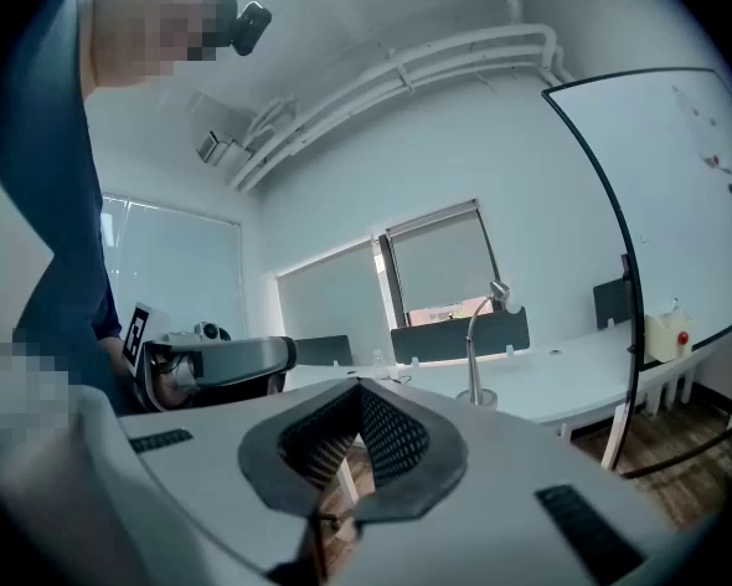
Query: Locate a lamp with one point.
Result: 474,378
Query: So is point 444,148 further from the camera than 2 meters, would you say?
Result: no
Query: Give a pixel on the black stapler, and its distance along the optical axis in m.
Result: no black stapler in this image
